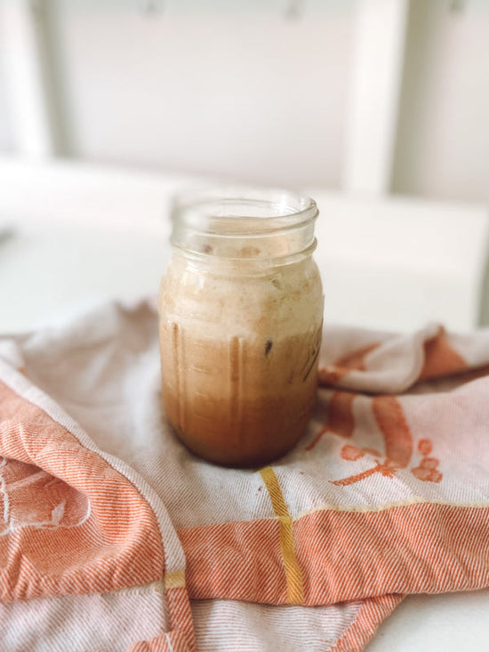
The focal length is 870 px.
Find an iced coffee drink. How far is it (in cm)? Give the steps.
Position in the image: (242, 326)
Endpoints: (236, 465), (244, 196)
Size in pixels = √((244 - 236)² + (465 - 196)²) = 269 px
Real size ≈ 12.5 cm
Depth = focal length · real size / size in pixels = 870 · 12.5 / 269 = 40.4 cm
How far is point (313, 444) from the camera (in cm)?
44.0
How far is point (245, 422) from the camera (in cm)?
41.2
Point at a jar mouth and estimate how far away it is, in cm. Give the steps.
Position in the image: (241, 210)
Endpoints: (172, 210), (317, 212)
Size in pixels = √((317 - 172)² + (212 - 210)²) = 145 px
Real size ≈ 7.3 cm
Depth = focal length · real size / size in pixels = 870 · 7.3 / 145 = 43.8 cm
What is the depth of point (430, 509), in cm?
38.4
